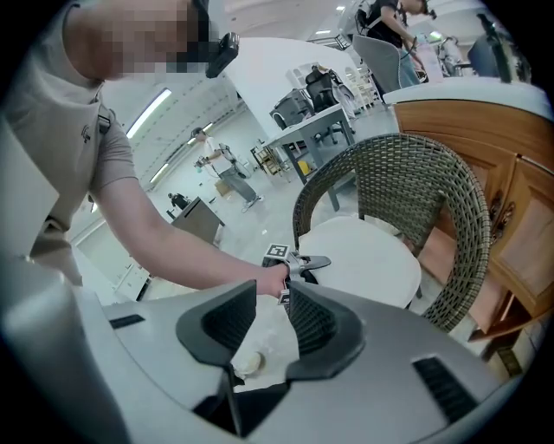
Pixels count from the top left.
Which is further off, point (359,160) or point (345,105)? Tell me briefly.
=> It would be point (345,105).
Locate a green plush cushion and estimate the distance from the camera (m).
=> I don't see the green plush cushion anywhere in the frame.
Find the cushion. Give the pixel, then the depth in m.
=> (369,257), 0.34 m
